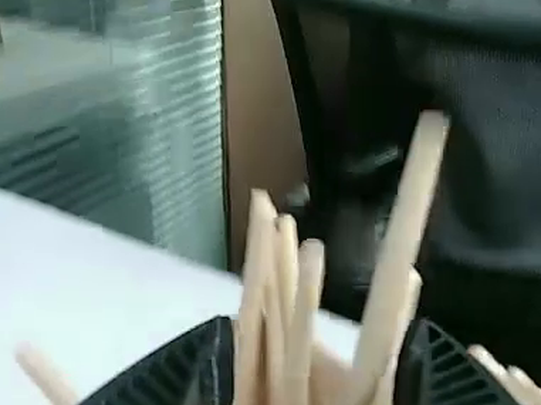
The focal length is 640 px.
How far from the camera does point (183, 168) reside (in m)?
1.066

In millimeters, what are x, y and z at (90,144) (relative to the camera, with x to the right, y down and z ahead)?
(-252, -81, 905)

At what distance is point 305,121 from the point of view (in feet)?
2.513

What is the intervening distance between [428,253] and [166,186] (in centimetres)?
48.2

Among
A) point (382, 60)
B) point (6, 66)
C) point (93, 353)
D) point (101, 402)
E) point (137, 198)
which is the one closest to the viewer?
point (101, 402)

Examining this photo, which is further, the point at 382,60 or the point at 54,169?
the point at 54,169

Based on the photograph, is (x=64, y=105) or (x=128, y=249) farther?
(x=64, y=105)

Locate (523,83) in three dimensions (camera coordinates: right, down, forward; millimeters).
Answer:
(221, -104, 566)

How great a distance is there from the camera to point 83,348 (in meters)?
0.423

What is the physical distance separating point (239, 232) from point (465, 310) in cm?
57.4

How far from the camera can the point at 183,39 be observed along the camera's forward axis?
1014 mm

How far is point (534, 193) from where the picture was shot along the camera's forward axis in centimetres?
61.6

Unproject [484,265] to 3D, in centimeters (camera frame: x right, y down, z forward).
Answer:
(23.1, 6.7, 68.5)

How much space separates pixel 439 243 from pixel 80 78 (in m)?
0.513

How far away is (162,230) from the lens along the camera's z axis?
1069mm

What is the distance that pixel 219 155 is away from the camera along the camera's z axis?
1.126 meters

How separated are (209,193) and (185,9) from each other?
311mm

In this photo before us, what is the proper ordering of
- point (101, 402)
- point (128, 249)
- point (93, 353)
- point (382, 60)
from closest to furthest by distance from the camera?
point (101, 402) < point (93, 353) < point (128, 249) < point (382, 60)

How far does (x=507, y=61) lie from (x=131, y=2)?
1.869 feet

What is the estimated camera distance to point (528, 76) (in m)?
0.560

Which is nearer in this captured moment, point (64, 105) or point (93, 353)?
point (93, 353)

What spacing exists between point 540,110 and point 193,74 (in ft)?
1.945

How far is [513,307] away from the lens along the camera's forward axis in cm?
67.7
